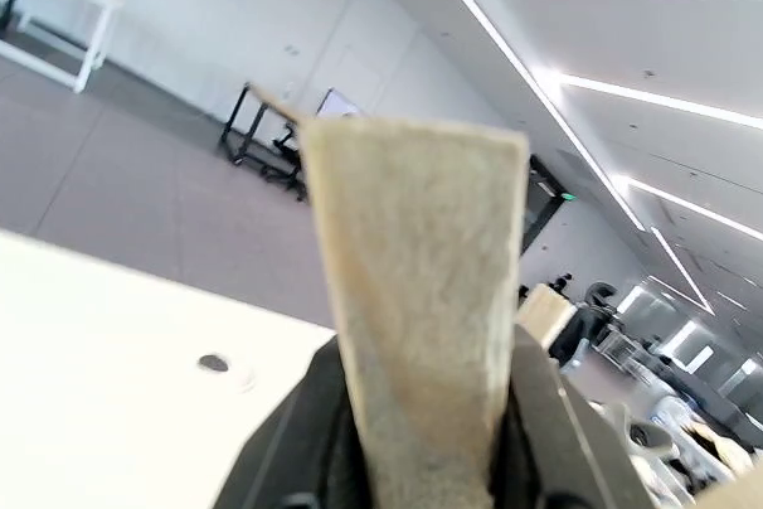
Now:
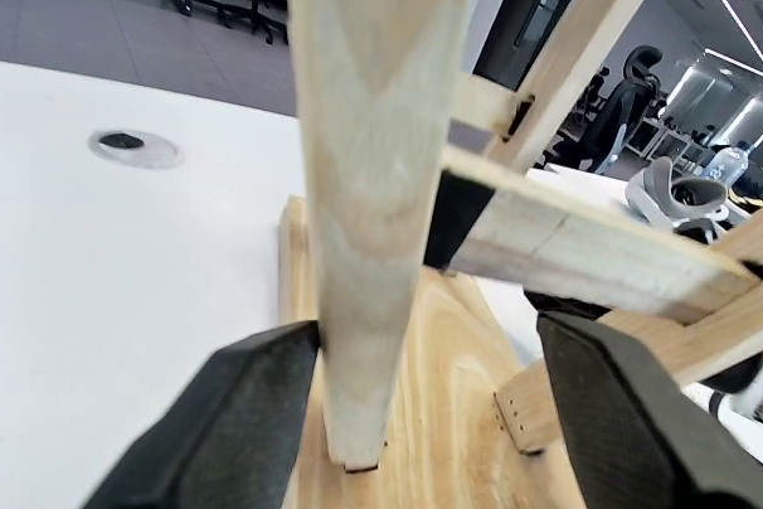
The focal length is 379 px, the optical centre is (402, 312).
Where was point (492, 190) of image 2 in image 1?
out of view
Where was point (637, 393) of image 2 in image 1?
on the gripper
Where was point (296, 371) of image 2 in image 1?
on the gripper
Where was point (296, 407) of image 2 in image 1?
on the gripper
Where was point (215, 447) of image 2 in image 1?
on the gripper
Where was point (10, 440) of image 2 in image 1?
out of view
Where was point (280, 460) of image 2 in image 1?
on the gripper
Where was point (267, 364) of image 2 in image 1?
on the gripper
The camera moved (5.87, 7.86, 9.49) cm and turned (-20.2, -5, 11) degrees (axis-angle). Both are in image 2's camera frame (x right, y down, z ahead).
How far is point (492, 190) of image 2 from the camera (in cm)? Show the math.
Same point in image 1: out of view, so can't triangulate
Depth ≈ 7.9 cm
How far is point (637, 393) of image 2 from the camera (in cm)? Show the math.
Same point in image 1: it moves with the camera, so can't triangulate
Depth ≈ 6.0 cm
